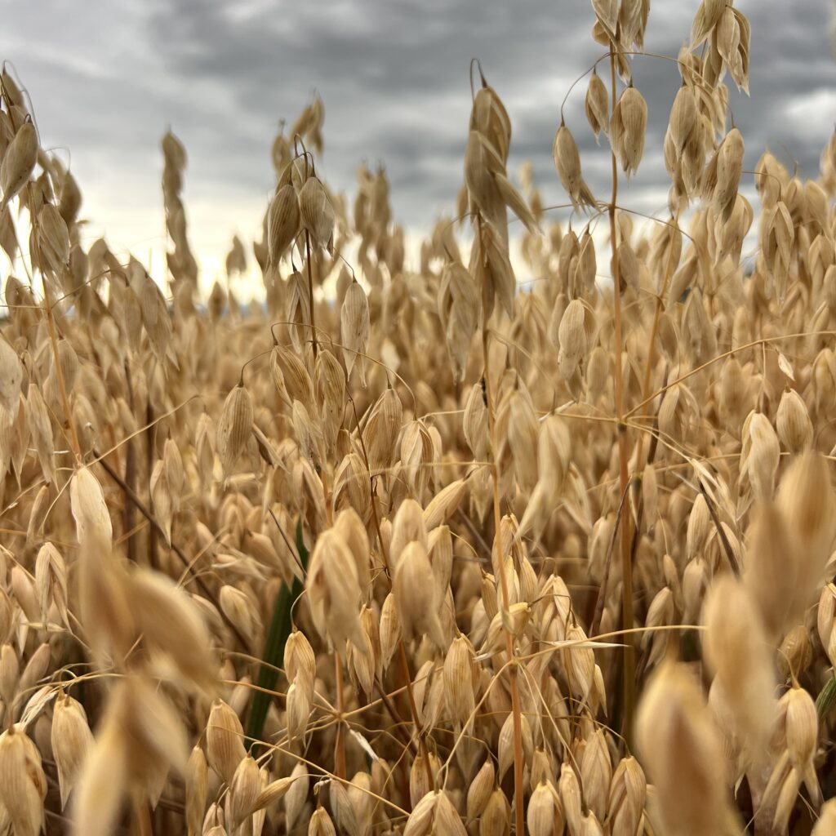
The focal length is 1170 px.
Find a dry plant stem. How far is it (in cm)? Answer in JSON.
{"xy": [620, 415], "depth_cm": 26.7}
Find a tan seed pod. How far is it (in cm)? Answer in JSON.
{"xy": [69, 742], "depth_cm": 22.8}
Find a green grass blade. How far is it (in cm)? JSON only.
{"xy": [273, 649], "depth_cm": 29.7}
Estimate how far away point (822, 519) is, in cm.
17.3
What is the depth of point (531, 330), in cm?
39.2
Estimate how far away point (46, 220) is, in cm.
25.4
